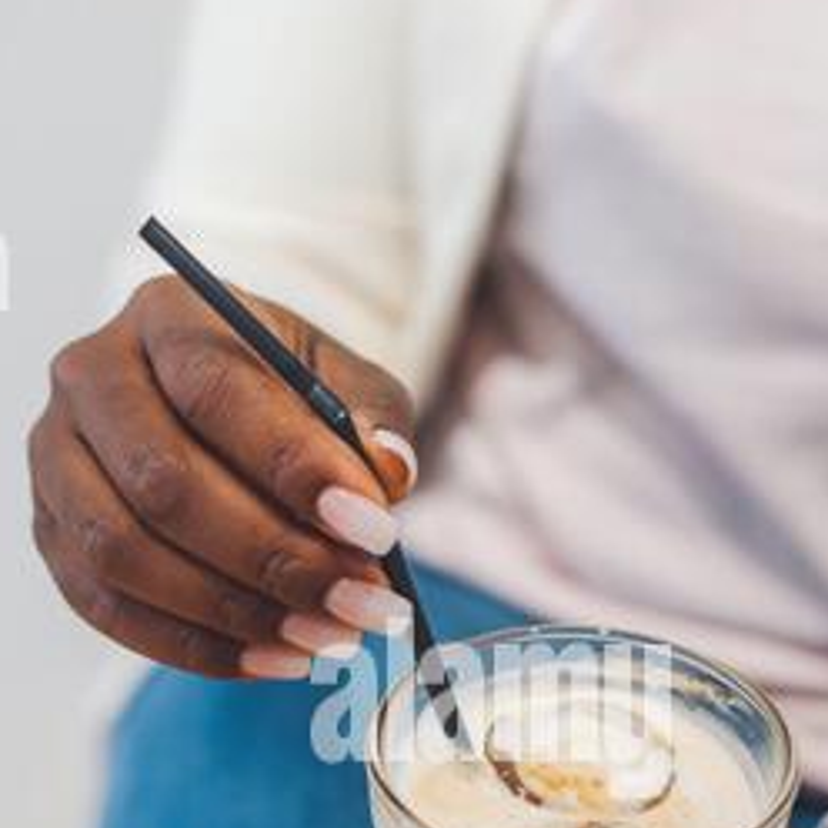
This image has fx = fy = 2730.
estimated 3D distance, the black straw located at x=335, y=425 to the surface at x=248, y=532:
2.9 centimetres
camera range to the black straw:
55.2 centimetres
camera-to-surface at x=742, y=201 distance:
66.1 centimetres
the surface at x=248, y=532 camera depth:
56.1 centimetres
